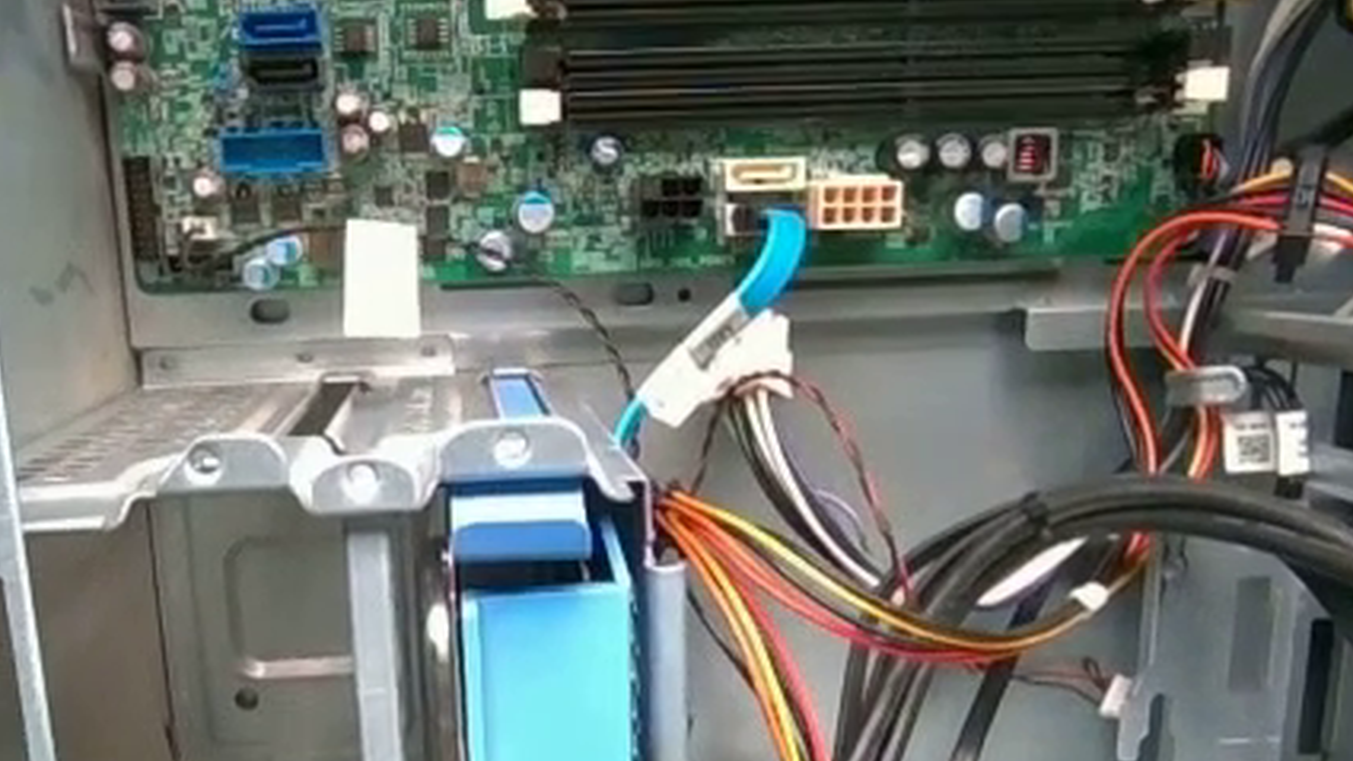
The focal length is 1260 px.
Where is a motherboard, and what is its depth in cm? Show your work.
Position in the image: (558, 23)
Opposite edges: (97, 31), (1220, 31)
Apparent size = 1220 - 97 = 1123 px
Actual size ≈ 24.2 cm
Distance from the camera = focal length × actual size / apparent size = 1260 × 24.2 / 1123 = 27.2 cm
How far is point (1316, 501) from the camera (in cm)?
26.3
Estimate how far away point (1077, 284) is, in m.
0.307
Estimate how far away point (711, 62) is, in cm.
27.5
